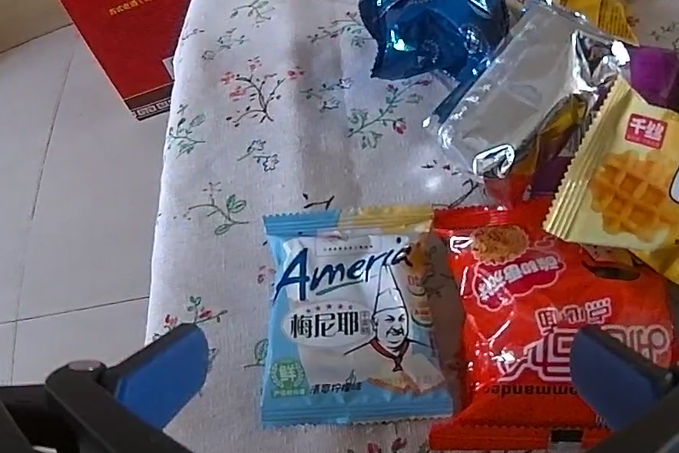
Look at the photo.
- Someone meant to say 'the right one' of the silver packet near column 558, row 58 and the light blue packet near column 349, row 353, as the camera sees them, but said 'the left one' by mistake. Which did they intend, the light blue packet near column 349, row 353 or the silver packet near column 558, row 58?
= the silver packet
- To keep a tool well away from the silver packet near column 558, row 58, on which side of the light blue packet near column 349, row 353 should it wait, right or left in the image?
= left
